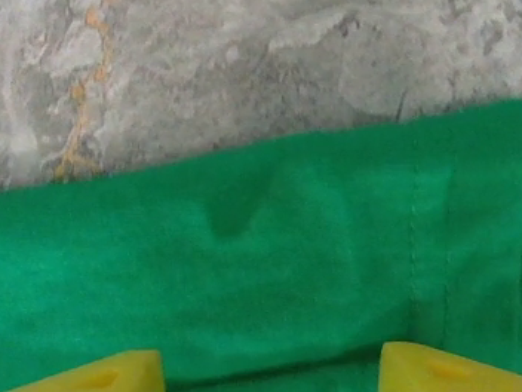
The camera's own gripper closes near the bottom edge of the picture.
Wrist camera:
Question: Gripper-to-wrinkled green cloth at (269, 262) alignment offset, please.
Answer: Shift it 0 mm left and 9 mm up.

Question: how far forward along the approach axis is the wrinkled green cloth relative to the finger tips
Answer: Something like 18 mm.

